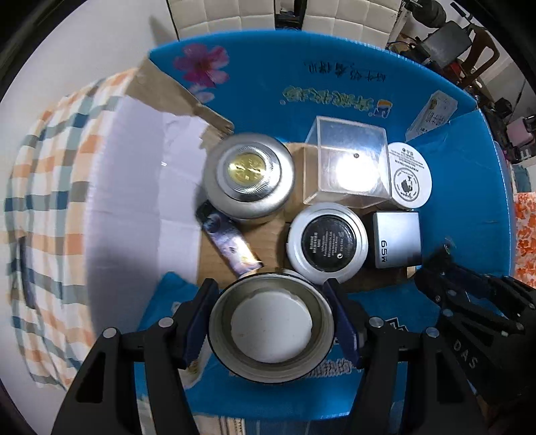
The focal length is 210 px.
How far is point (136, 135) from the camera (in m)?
0.118
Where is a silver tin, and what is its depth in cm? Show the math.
Position in the image: (252, 201)
Opposite edges: (204, 167), (292, 187)
Size in the image = √((292 − 204)² + (187 − 167)²) = 90 px
Actual size ≈ 6.7 cm
Distance from the camera = focal length × actual size ÷ size in the image = 210 × 6.7 ÷ 90 = 15.6 cm
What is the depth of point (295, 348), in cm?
8.6
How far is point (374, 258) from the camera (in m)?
0.161
